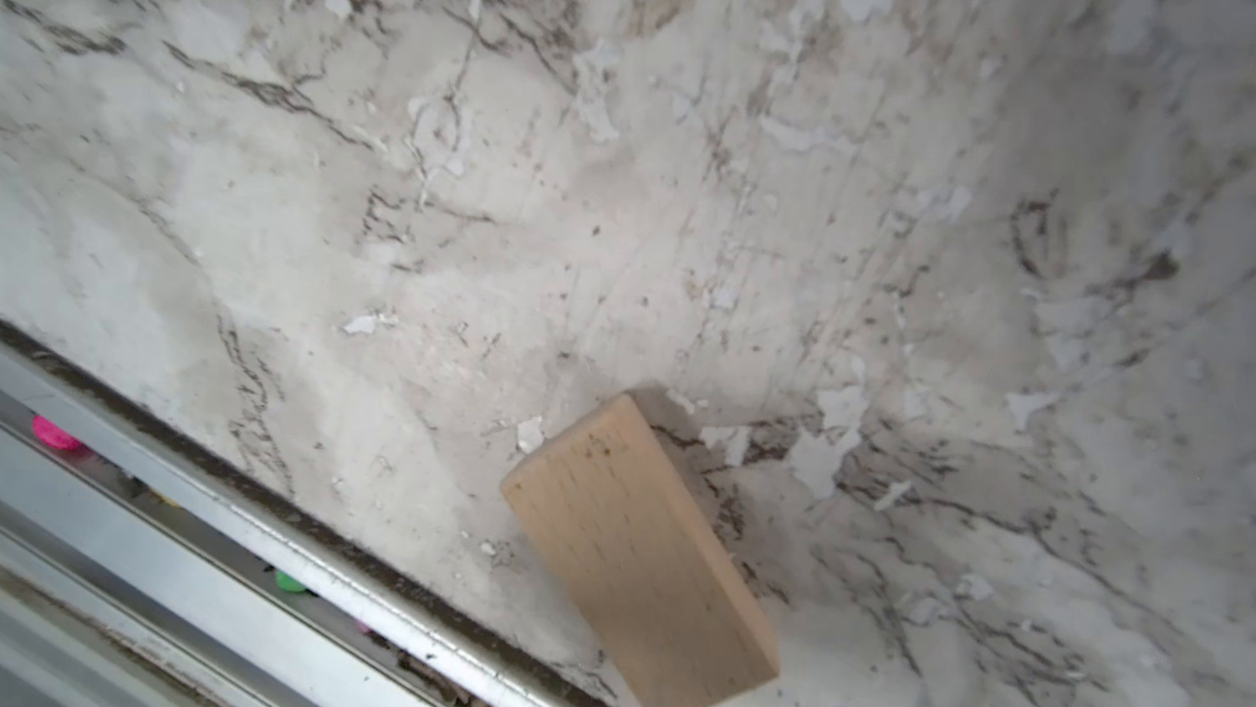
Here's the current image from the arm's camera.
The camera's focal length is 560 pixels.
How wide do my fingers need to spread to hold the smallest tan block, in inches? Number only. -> 1.2
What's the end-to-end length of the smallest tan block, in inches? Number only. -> 2.3
